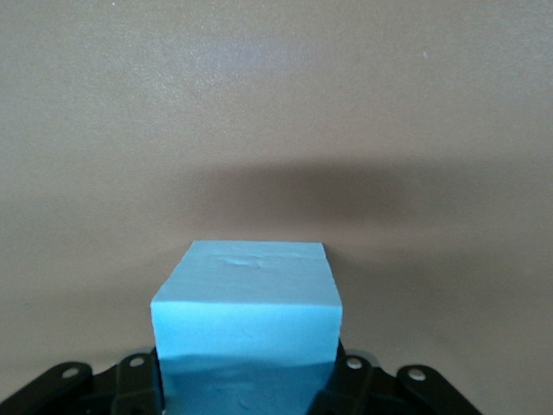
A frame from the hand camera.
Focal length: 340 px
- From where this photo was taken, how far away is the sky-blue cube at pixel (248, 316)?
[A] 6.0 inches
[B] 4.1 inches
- B
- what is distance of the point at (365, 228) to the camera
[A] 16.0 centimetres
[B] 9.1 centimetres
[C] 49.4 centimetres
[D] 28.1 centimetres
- A
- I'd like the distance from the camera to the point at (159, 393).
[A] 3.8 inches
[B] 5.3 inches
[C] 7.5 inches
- A
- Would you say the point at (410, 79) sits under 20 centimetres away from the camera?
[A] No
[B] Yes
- B
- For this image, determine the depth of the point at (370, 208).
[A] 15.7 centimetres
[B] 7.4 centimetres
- A
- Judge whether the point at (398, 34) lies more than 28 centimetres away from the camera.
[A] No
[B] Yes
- A
